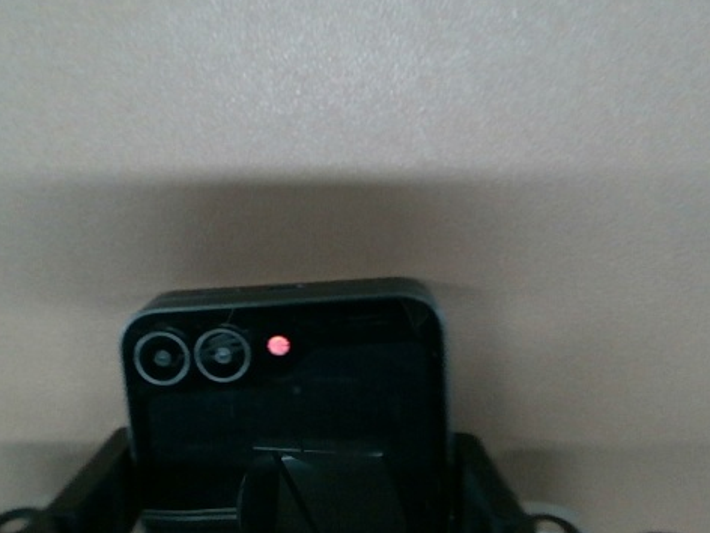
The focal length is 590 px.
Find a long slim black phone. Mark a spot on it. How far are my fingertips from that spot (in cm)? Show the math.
Where the fingertips would meet: pixel (297, 450), depth ≈ 16.4 cm
Long slim black phone: pixel (288, 404), depth ≈ 12.6 cm
Forward = object depth − fingertip depth = 12.6 − 16.4 = -3.8 cm
Right of the fingertips ≈ 0.0 cm
Down from the fingertips ≈ -2.4 cm
Total distance = √(forward² + right² + down²) = √((-3.8)² + 0.0² + (-2.4)²) = 4.5 cm
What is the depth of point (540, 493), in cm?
14.4
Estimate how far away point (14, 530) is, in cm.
10.5
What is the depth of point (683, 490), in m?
0.143
